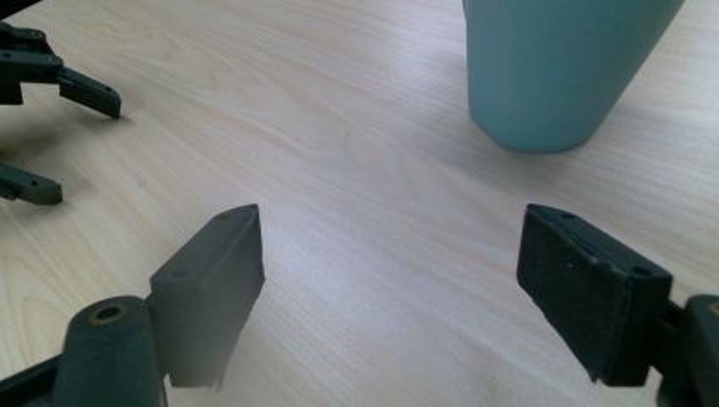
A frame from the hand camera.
1. Is distance camera to pixel (x=267, y=390) smaller than 6 cm?
A) Yes
B) No
B
2. distance camera pixel (x=679, y=48)
A) 12.5 cm
B) 22.9 cm
B
3. What distance is pixel (x=168, y=73) from the camera at?
A) 30.7 cm
B) 14.9 cm
C) 21.4 cm
D) 10.4 cm
A
4. What depth would a depth sensor at the camera report for pixel (x=212, y=267)?
A) 4.6 cm
B) 10.3 cm
C) 6.9 cm
D) 3.1 cm
C
5. What distance is pixel (x=602, y=63) from the camera at?
A) 36.9 cm
B) 23.2 cm
C) 14.6 cm
C
6. Give the depth of pixel (x=623, y=224) relative to the camera.
A) 10.0 cm
B) 16.7 cm
B
